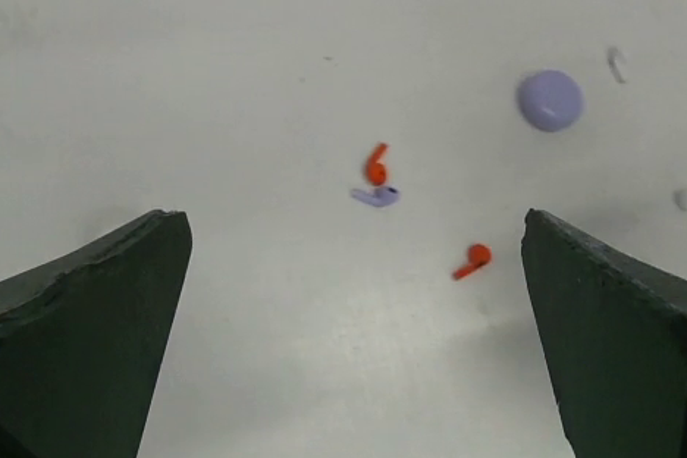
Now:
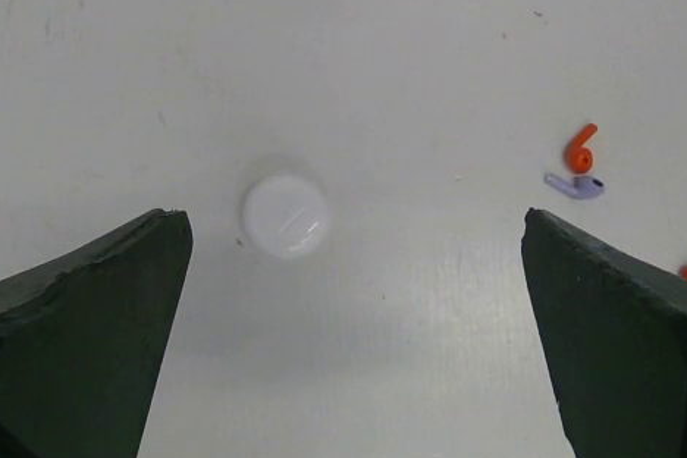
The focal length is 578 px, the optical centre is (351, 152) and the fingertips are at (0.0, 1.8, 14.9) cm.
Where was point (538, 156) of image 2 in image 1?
[343, 175]
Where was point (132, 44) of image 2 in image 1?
out of view
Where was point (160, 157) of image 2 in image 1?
out of view
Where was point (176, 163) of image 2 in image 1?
[9, 233]
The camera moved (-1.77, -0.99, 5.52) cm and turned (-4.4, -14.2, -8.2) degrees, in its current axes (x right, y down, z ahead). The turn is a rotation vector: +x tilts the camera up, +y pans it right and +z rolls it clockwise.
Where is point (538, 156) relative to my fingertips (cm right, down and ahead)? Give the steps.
Match in image 1: (343, 175)
Lens distortion: small
With the camera's turn undone = (343, 175) rotated by (4.4, 14.2, 8.2) degrees = (488, 140)
Shift in x = 488 − 538 = -50 px
Pixels from centre = 488 − 351 = 137 px
Depth = (focal length × move right − pixels from centre × move ahead) ÷ shift = (578 × (-1.77) − 137 × 5.52) ÷ (-50) = (-1023.06 − 756.24) ÷ (-50) = -1779.3 ÷ (-50) = 35.6 cm
Right of the camera = (x − centre x) × depth ÷ focal length = (538 − 351) × 35.6 ÷ 578 = 11.5 cm
Down from the camera = (y − centre y) × depth ÷ focal length = (156 − 152) × 35.6 ÷ 578 = 0.2 cm
From the fingertips = (right, down, depth) − fingertips = (11.5, 0.2, 35.6) − (0.0, 1.8, 14.9) = (11.5, -1.6, 20.7) cm
Is that point where the fingertips would close? no
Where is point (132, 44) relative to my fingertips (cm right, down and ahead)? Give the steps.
Match in image 1: out of view, so can't triangulate
Depth ≈ 36.1 cm
Right of the camera = (x − centre x) × depth ÷ focal length = (132 − 351) × 36.1 ÷ 578 = -13.7 cm
Down from the camera = (y − centre y) × depth ÷ focal length = (44 − 152) × 36.1 ÷ 578 = -6.7 cm
From the fingertips = (right, down, depth) − fingertips = (-13.7, -6.7, 36.1) − (0.0, 1.8, 14.9) = (-13.7, -8.5, 21.2) cm
Is that point where the fingertips would close? no
